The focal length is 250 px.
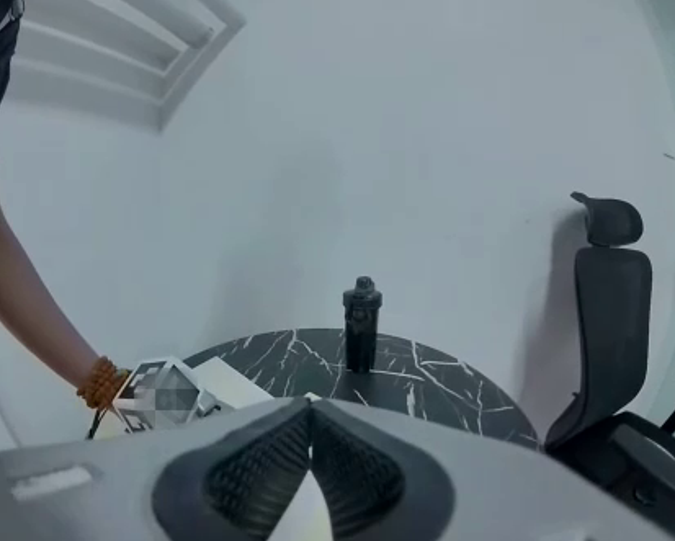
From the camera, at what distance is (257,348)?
67.0 cm

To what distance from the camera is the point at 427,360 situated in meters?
0.606

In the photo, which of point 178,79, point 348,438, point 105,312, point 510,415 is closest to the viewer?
point 348,438

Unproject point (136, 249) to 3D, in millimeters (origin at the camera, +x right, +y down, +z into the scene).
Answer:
(-898, -104, 895)

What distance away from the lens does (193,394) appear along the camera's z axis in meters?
0.236

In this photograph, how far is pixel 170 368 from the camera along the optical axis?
219 millimetres

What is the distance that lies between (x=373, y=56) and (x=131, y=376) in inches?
45.06

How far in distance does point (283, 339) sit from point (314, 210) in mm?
474

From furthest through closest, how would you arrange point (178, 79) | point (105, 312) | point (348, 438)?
point (178, 79) → point (105, 312) → point (348, 438)

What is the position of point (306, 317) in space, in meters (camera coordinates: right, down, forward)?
(-0.121, 0.189, 0.962)

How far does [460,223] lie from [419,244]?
160 mm

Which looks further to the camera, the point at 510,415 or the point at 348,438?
the point at 510,415

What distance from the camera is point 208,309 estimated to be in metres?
1.043

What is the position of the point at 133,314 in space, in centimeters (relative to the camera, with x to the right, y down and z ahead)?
(-91.3, 19.7, 87.8)

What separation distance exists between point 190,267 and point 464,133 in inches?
49.24

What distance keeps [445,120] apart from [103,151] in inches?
52.70

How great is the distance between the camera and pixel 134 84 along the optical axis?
77.0 cm

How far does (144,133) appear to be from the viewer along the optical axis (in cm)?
87.4

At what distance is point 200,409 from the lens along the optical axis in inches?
9.38

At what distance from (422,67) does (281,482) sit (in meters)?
1.112

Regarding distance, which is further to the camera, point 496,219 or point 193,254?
point 193,254

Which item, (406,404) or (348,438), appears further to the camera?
(406,404)

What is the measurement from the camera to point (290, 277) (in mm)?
949
